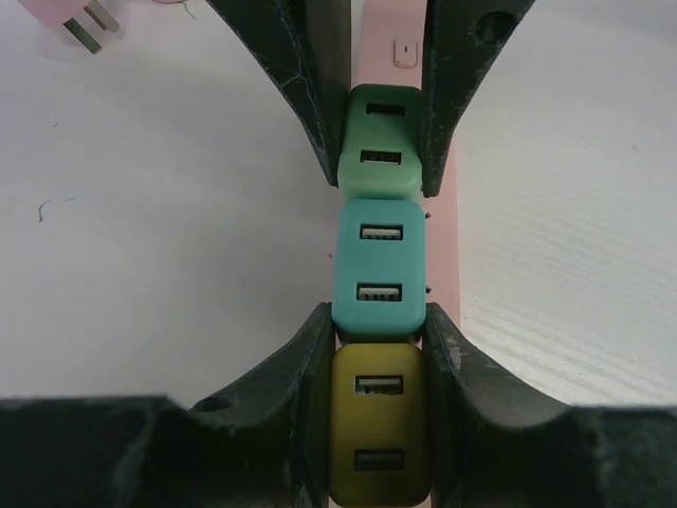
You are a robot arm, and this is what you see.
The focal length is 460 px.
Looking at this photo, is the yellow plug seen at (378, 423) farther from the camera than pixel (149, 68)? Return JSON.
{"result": false}

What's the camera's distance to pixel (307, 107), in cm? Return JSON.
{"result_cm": 12}

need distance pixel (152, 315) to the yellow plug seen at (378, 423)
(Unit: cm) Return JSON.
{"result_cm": 13}

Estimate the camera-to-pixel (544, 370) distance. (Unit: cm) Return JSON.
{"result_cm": 18}

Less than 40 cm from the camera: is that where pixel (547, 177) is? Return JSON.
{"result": true}

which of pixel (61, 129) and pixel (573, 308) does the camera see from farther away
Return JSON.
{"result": "pixel (61, 129)"}

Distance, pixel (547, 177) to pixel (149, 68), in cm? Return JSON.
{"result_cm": 21}

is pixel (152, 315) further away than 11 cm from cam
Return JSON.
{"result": true}

